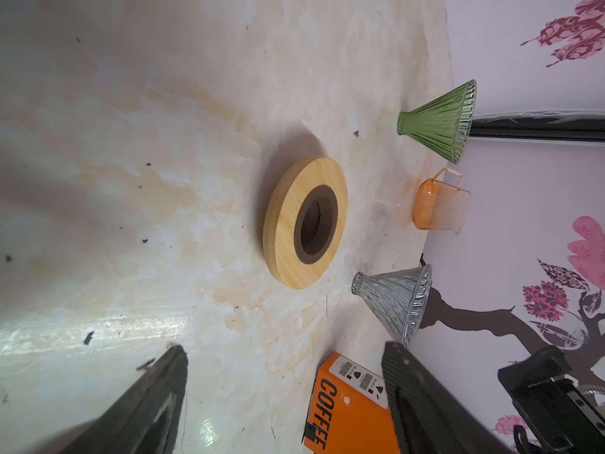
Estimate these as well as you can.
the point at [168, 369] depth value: 7.9 centimeters
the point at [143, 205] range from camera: 11.9 centimeters
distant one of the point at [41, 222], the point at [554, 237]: the point at [554, 237]
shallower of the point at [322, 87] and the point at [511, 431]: the point at [322, 87]
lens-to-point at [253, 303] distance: 20.6 centimeters
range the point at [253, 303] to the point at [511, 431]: 80.1 centimeters
